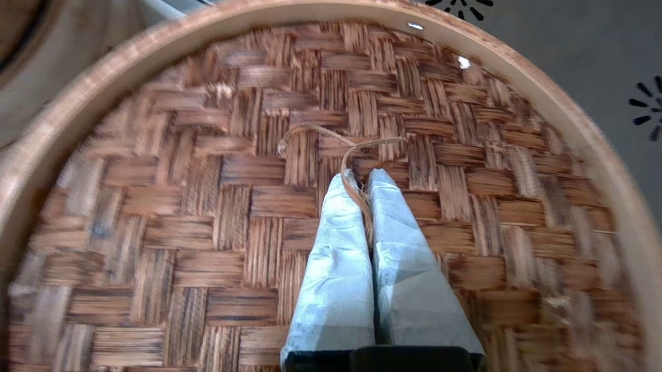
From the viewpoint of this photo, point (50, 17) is 9.3 inches away.
